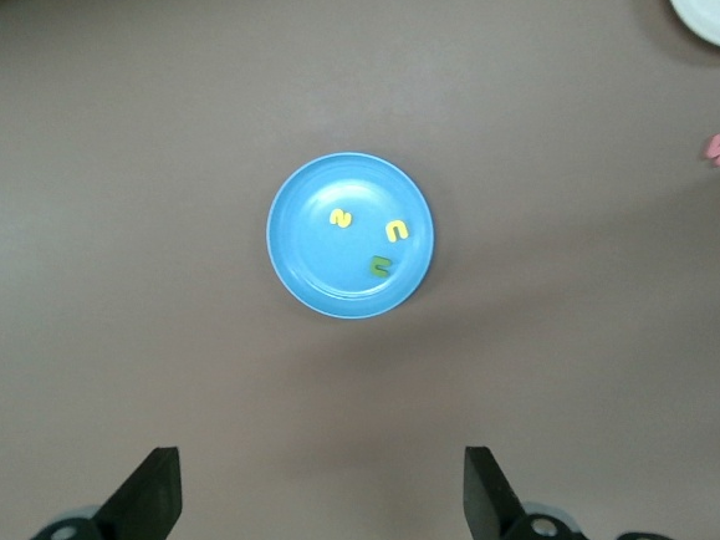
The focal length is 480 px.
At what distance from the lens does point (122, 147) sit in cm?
59.3

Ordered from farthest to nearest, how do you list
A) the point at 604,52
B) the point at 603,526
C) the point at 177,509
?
1. the point at 603,526
2. the point at 604,52
3. the point at 177,509

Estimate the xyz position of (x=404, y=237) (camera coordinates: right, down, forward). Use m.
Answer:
(0.053, -0.039, 0.576)

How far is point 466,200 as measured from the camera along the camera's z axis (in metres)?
0.570

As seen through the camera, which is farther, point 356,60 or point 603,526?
point 603,526

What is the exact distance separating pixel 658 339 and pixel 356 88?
0.469m

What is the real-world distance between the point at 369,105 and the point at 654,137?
320mm

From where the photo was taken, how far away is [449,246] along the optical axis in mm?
583

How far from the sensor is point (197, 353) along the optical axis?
0.642 meters

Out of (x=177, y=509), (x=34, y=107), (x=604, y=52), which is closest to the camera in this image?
(x=177, y=509)

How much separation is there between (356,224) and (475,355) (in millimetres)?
222

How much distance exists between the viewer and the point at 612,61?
0.526m

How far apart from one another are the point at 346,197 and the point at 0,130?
0.450m

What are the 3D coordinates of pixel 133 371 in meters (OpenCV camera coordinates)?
(-0.312, 0.140, 0.655)

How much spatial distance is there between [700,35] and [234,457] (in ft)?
2.448

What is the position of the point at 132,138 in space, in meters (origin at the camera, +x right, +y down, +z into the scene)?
(-0.281, -0.162, 0.590)

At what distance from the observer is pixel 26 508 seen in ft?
2.362

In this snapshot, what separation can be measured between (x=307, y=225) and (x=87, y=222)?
291mm

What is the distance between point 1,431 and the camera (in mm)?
695

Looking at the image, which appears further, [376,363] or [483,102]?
[376,363]

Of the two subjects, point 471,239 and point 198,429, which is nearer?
point 471,239

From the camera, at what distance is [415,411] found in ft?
2.066

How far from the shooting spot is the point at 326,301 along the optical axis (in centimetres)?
59.5
